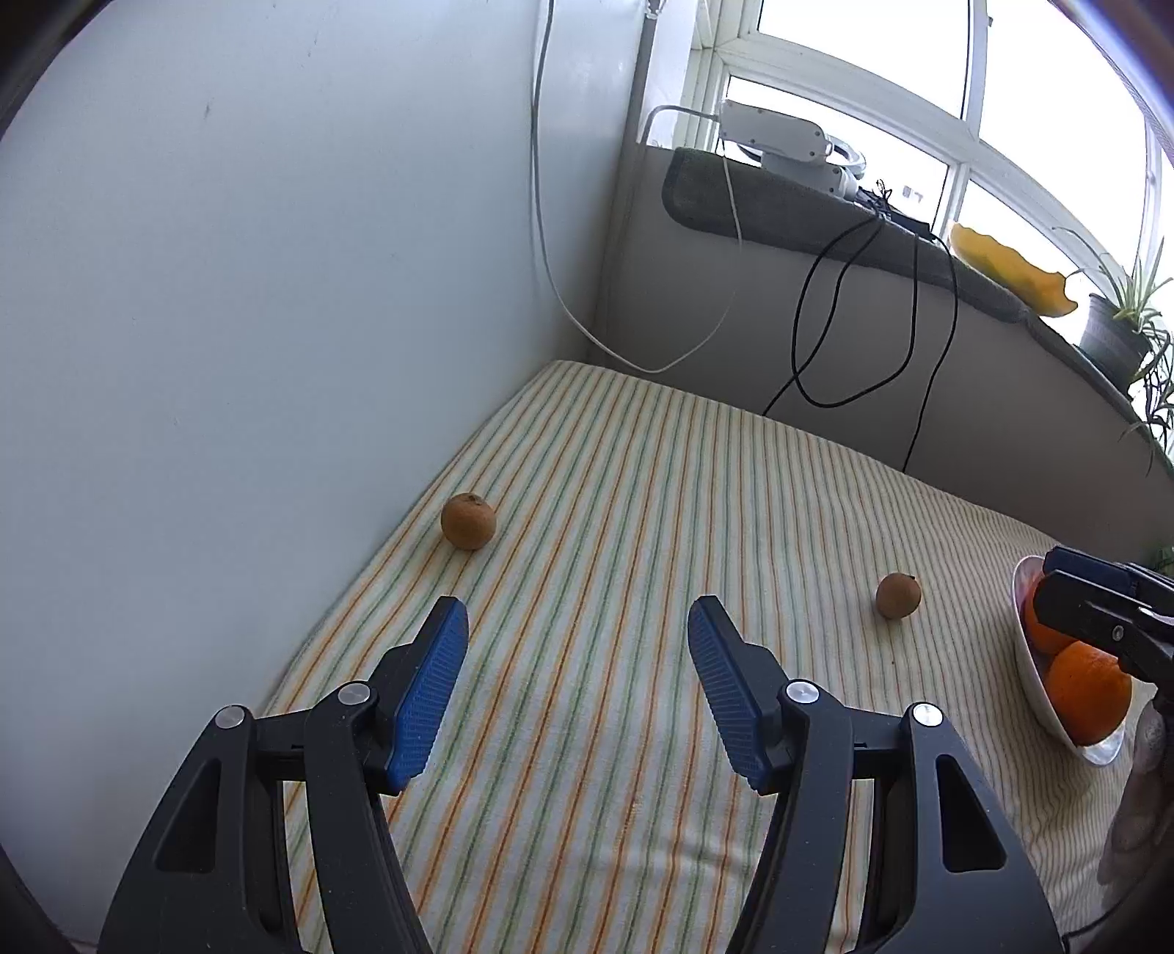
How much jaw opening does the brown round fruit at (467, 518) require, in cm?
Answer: 2.6
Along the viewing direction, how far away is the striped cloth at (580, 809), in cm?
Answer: 12.2
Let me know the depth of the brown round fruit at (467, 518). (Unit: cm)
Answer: 19.3
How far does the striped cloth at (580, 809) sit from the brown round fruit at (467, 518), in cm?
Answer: 12.8
